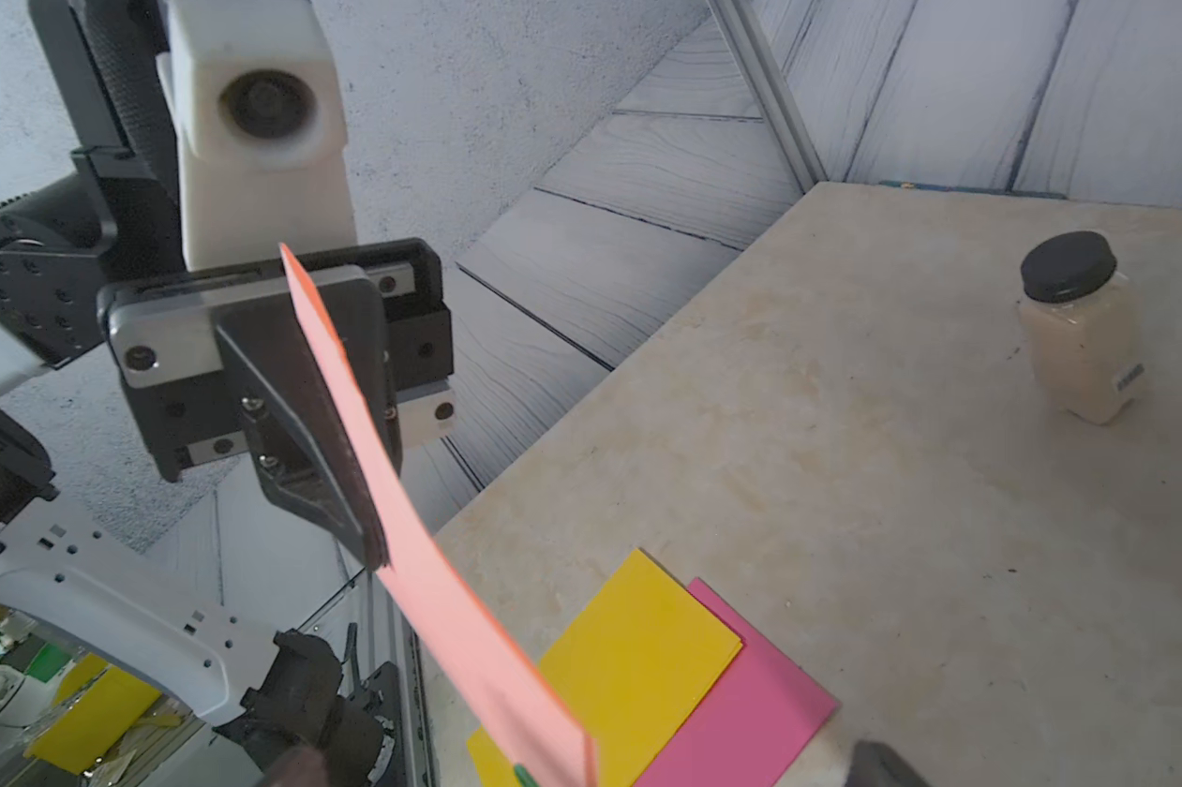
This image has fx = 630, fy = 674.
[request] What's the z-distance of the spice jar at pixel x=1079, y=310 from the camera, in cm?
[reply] Approx. 34.5cm
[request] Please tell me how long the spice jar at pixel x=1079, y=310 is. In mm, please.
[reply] Approx. 109mm
